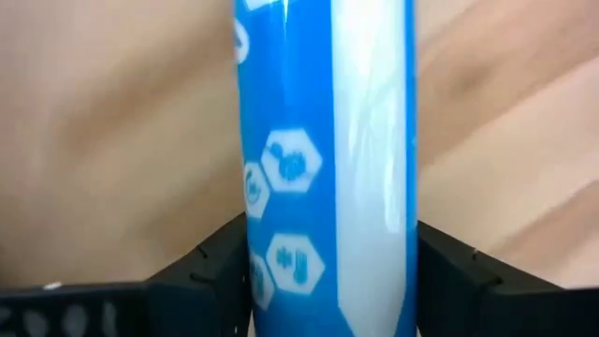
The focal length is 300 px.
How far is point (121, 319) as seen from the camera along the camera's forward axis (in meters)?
0.036

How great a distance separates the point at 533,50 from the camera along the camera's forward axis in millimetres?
113

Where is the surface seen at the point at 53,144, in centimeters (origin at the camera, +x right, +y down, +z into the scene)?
(-9.1, -1.0, 11.0)

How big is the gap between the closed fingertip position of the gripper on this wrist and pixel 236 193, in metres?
0.037

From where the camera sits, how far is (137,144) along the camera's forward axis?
111 millimetres

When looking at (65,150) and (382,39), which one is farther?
(65,150)

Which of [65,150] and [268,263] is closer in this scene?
[268,263]

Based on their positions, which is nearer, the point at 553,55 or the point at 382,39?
the point at 382,39

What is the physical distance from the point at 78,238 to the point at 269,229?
0.088 meters

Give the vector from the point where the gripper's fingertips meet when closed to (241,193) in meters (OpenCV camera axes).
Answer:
(-0.033, -0.011, 0.006)

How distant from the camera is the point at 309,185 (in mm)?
70

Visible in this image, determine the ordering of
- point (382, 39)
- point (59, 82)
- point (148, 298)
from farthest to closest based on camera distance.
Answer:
point (59, 82) → point (382, 39) → point (148, 298)

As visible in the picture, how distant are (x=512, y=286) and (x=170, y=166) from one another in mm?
108

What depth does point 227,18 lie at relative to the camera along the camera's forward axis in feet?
0.351

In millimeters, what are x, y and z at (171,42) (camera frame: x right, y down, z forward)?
(-47, -46, 108)

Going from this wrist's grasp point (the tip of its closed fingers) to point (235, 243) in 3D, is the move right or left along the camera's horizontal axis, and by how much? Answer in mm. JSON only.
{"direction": "left", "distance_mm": 27}

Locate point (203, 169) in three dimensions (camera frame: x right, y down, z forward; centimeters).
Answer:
(-3.7, -0.1, 11.3)

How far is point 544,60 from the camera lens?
0.114 m

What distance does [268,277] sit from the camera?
76mm

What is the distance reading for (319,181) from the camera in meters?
0.069

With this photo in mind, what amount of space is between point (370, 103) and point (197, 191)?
7.5 cm

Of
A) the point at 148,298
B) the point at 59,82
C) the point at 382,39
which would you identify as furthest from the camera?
the point at 59,82

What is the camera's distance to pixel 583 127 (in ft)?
0.385

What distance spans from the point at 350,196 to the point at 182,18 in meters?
0.089

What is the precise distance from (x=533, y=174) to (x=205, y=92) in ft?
0.427

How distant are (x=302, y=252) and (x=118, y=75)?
0.305 feet
